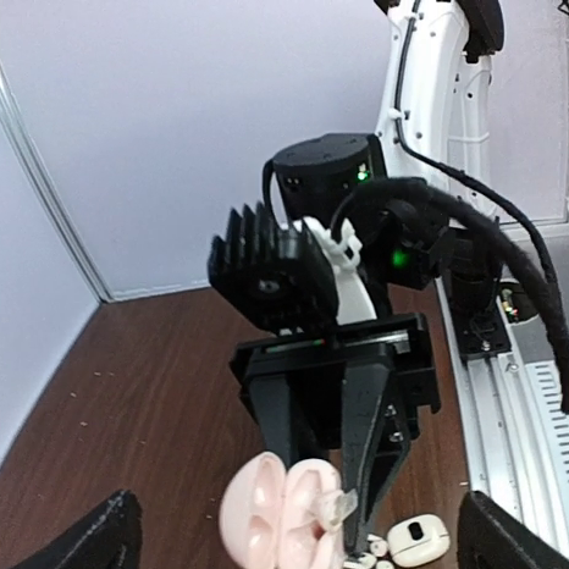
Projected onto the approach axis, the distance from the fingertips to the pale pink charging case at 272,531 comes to 2.5 centimeters.
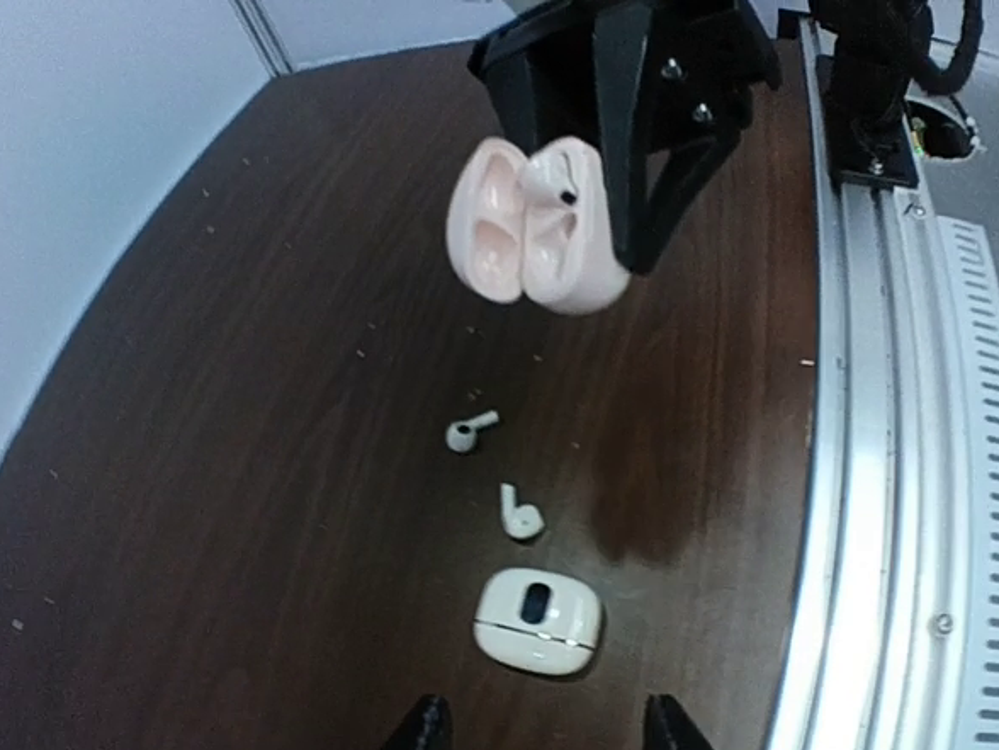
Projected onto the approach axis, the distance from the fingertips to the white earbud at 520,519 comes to 16.6 centimeters.
